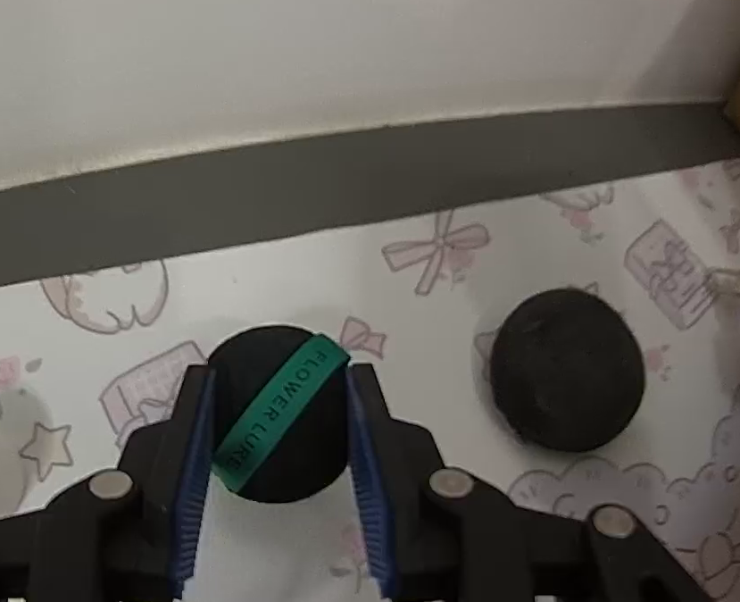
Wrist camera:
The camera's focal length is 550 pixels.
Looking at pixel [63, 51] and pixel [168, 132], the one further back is pixel [168, 132].
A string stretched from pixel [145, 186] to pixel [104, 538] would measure 15.6 cm.
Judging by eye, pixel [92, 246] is 17.7 cm from the camera.
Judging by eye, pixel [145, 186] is 19.2 cm from the camera.
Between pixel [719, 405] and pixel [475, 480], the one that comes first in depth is pixel [475, 480].
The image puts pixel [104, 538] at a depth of 6.6 cm.
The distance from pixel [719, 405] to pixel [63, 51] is 25.9 cm.
